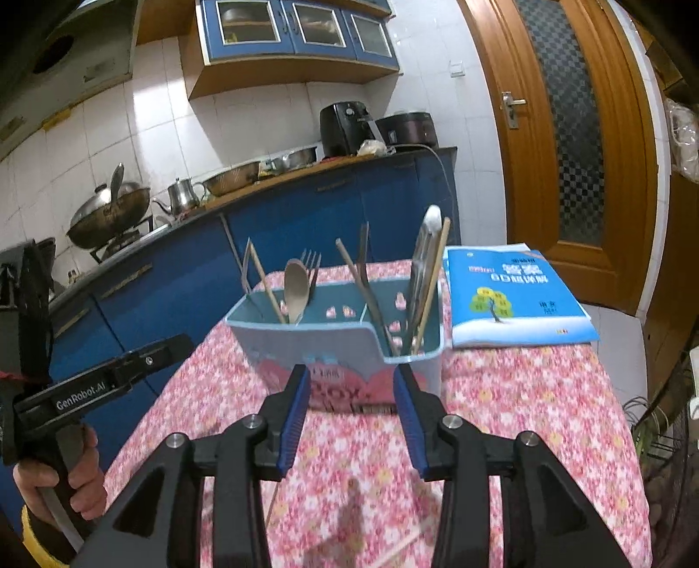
Let me know the depth of the point at x=437, y=133. In cm, please. Reply in plain English.
I'd estimate 122.1 centimetres.
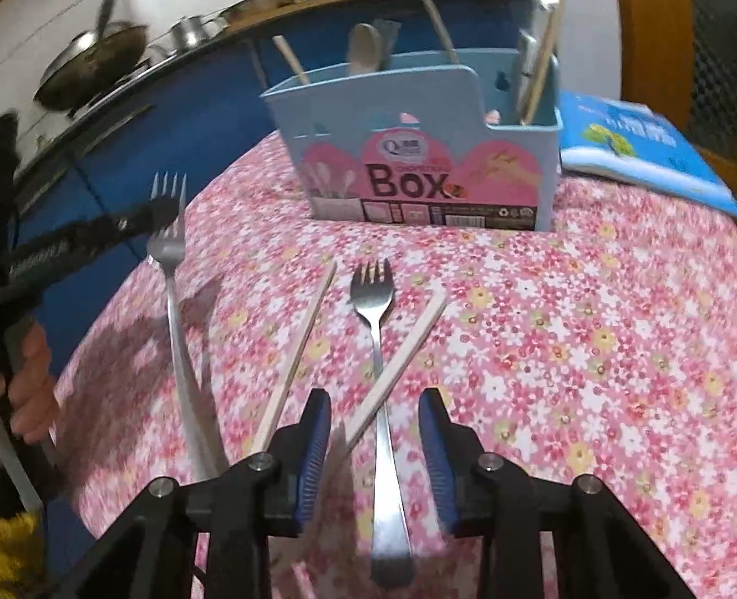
Let me know the depth of the point at x=123, y=116. In cm, please. Reply in plain English.
I'd estimate 40.6 centimetres.
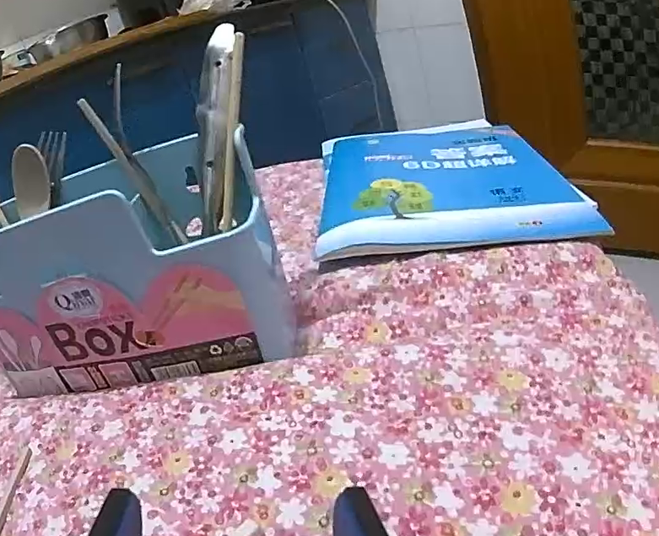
Let me know the depth of the point at x=622, y=463. In cm, please. Reply in plain English.
I'd estimate 15.6 centimetres.
